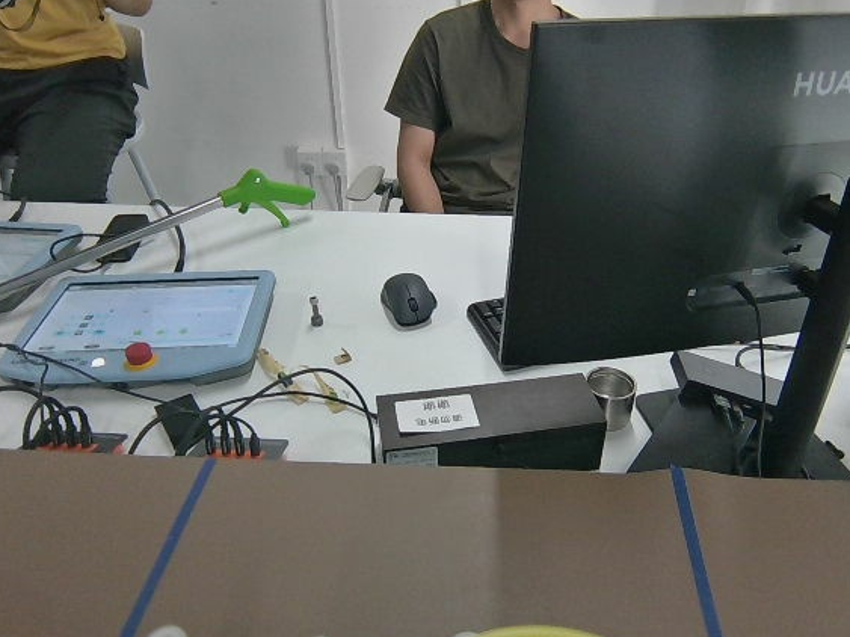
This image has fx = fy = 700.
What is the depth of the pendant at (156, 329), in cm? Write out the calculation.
Actual size ≈ 30.0 cm
Edge pixels: (20, 333), (265, 326)
Size in pixels = √((265 - 20)² + (333 - 326)²) = 245 px
Depth = focal length × actual size / size in pixels = 700 × 30.0 / 245 = 85.7 cm
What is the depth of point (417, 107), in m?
1.480
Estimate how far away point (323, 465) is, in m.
0.597
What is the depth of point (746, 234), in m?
0.620
